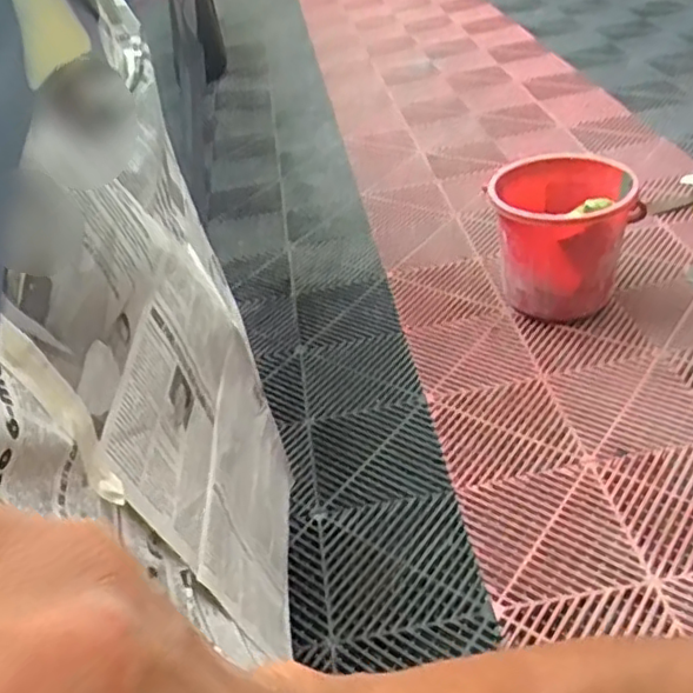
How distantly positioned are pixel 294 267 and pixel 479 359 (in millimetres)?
534

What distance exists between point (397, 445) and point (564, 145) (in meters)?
1.262

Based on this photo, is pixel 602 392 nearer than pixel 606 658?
No

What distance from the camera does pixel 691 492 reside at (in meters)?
0.962

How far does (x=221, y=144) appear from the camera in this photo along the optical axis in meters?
2.470

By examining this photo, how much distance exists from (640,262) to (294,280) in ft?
2.401

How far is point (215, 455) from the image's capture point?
1.944 feet

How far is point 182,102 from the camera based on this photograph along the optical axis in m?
2.085

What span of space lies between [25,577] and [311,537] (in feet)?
2.904

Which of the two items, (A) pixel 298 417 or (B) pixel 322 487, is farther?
(A) pixel 298 417

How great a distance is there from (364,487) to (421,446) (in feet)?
0.392

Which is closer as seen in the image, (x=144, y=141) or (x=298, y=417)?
(x=144, y=141)

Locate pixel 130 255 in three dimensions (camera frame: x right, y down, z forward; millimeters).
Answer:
(-141, -59, 463)

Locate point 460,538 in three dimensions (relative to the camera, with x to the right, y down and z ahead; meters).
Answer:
(0.154, 0.258, 0.961)

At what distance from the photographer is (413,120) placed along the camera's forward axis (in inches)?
90.96

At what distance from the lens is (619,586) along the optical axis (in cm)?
87.7

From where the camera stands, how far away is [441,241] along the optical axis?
1.610 meters

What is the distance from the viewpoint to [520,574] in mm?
894

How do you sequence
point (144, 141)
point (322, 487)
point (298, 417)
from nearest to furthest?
1. point (144, 141)
2. point (322, 487)
3. point (298, 417)

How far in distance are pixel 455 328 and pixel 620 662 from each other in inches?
43.14

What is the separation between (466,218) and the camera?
1716 mm

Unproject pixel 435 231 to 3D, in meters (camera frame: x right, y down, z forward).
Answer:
(0.207, -0.267, 1.647)

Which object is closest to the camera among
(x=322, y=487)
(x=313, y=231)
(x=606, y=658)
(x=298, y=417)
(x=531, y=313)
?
(x=606, y=658)
